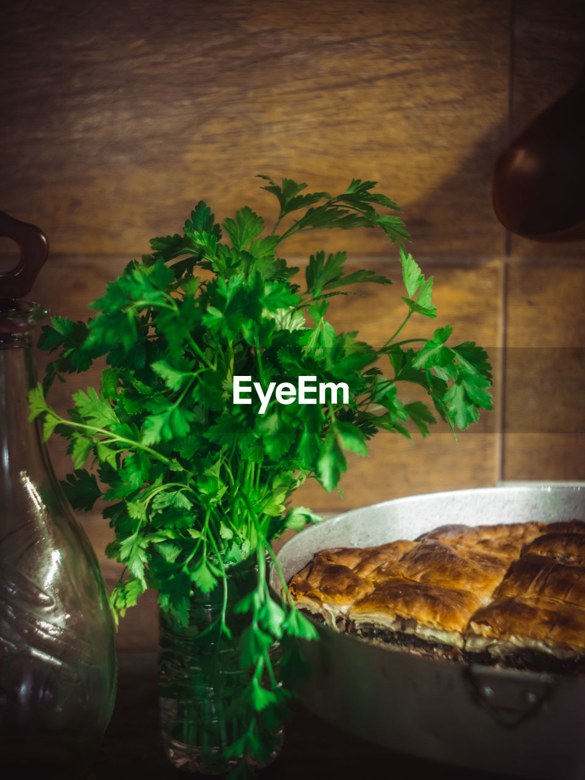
Operator: i need the depth for point (75, 25)
Robot: That's 75.0 cm.
Operator: For this image, is the parsley bunch less than 100 cm away from the camera?
Robot: yes
Operator: Depth difference? point (12, 85) vs. point (92, 588).
Robot: Looks like 18.0 cm.
Operator: How far is the parsley bunch near (220, 445) away from point (12, 85)?
Robot: Around 41.0 cm, point to point.
Operator: What's the z-distance of point (556, 501) from the camera?
Robot: Roughly 75.9 cm from the viewpoint.
Operator: Next, the distance between point (556, 501) and point (92, 588).
Robot: I'd say 38.5 cm.
